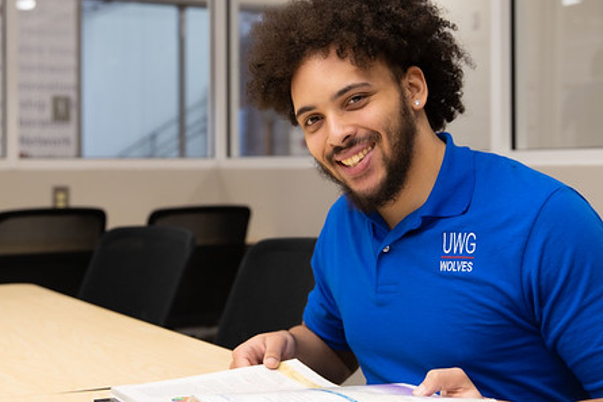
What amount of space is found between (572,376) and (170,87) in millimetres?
4362

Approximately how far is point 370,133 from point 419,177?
0.36 ft

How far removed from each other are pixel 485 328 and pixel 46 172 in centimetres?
404

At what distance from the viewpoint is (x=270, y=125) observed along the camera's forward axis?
206 inches

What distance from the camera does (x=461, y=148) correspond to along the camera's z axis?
1.52 m

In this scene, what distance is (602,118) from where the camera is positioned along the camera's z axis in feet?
10.7

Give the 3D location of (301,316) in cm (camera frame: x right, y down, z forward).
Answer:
(0, 25, 205)

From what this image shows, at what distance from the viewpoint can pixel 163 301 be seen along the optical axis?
250cm

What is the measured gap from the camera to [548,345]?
1.33 meters

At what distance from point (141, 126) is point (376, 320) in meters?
4.10

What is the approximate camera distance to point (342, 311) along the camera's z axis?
1.57 m

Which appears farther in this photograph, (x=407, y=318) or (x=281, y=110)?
(x=281, y=110)

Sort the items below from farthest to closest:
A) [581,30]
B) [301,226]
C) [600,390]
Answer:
1. [301,226]
2. [581,30]
3. [600,390]

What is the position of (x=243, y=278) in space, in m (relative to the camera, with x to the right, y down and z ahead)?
(-0.13, 0.18, 2.19)

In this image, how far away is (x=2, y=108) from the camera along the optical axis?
499cm

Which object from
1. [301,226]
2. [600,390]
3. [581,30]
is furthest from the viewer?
[301,226]

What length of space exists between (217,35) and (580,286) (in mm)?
4560

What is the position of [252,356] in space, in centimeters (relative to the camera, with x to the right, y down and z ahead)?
(-8, 25, 154)

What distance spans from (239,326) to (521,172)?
0.94 meters

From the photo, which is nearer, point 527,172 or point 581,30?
point 527,172

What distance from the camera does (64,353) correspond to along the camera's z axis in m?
1.90

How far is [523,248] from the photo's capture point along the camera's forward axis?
132cm

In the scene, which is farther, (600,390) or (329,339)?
(329,339)
